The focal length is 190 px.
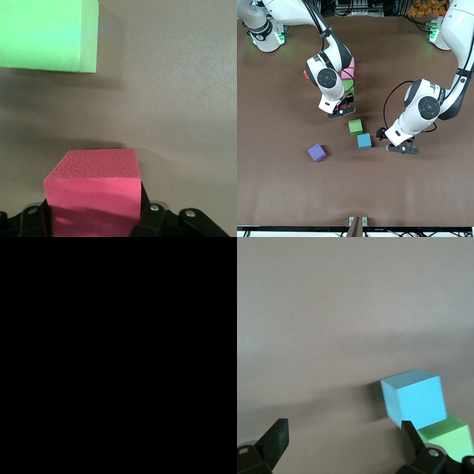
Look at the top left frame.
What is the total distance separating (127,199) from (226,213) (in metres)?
0.144

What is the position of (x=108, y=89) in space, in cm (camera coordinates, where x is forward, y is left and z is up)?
(17.8, 0.9, 2.7)

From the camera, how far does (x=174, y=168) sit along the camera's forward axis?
19.0cm

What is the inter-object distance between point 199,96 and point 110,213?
0.410 ft

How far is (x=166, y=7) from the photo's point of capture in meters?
0.161

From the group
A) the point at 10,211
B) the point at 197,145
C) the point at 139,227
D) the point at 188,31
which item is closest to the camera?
the point at 139,227

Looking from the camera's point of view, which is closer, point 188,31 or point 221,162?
point 188,31

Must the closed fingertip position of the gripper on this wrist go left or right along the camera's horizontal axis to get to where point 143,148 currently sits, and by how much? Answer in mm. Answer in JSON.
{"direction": "right", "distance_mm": 40}

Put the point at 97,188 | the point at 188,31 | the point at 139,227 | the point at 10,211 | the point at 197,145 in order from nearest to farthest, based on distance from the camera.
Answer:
the point at 139,227 < the point at 97,188 < the point at 188,31 < the point at 197,145 < the point at 10,211

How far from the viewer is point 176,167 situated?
0.190m

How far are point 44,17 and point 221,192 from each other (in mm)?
213

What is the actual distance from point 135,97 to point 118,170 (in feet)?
0.258

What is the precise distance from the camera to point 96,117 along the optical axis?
0.183m

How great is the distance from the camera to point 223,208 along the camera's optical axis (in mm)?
196

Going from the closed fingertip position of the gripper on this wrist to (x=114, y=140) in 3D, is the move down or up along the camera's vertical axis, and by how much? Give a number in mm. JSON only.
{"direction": "up", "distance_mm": 39}

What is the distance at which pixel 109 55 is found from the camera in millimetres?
171

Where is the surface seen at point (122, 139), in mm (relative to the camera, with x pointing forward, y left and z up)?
(186, -4, -20)

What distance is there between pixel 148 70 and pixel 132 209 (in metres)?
0.115

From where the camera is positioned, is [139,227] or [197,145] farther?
[197,145]

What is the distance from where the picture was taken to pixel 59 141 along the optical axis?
0.187m

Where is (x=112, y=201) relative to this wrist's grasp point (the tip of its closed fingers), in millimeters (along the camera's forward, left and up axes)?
(-51, -12, 11)

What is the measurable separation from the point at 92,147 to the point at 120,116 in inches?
1.63

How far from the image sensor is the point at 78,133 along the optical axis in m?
0.186

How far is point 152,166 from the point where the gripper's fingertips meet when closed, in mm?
58

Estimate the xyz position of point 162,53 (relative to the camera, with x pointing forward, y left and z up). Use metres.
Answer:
(0.169, -0.038, 0.057)

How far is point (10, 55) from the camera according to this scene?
0.107 m
